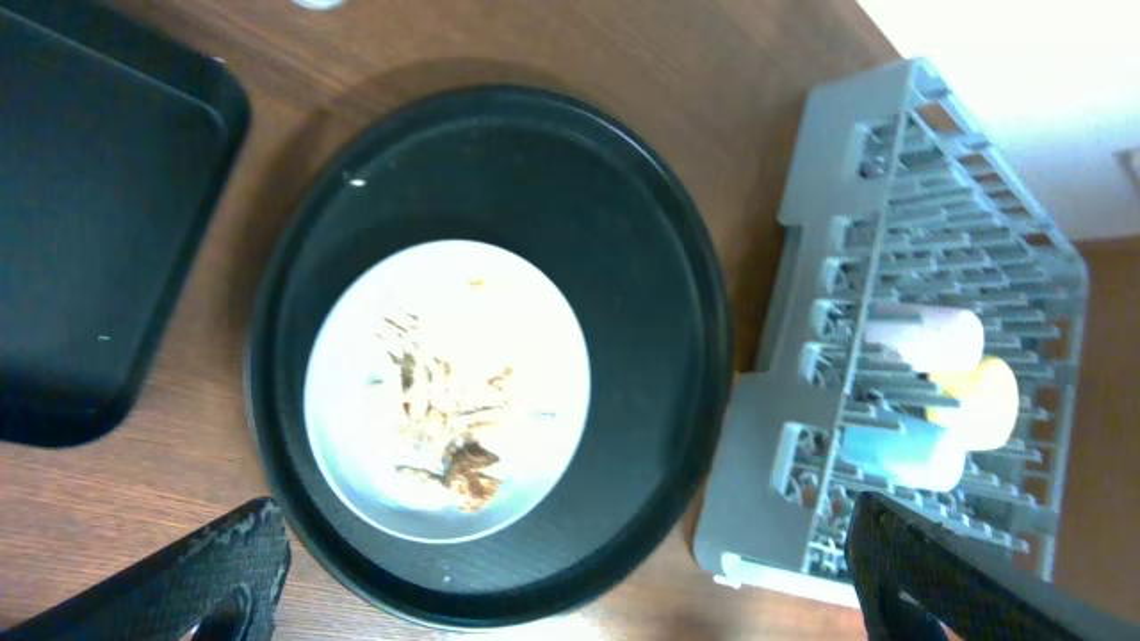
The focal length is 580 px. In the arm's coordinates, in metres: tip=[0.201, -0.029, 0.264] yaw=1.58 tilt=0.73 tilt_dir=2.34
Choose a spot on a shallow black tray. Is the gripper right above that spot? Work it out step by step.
Shallow black tray: pixel (496, 166)
Where the gripper would land: (305, 389)
Gap right in the image ~ 0.117 m
Gap up in the image ~ 0.145 m
Image right, in the arm's axes = (cos(yaw), sin(yaw)) = (cos(1.58), sin(1.58)) = (-0.009, 1.000)
Image up, in the arm's axes = (-sin(yaw), cos(yaw)) = (-1.000, -0.009)
Move = gap right * image right + gap up * image up = 0.117 * (-0.009, 1.000) + 0.145 * (-1.000, -0.009) = (-0.146, 0.116) m
Goal = tip + move = (0.201, -0.029) + (-0.146, 0.116) = (0.055, 0.087) m
Distance to move = sqrt((-0.146)**2 + 0.116**2) = 0.186 m
Lined up (within 0.02 m)? 0.186 >= 0.02, so no
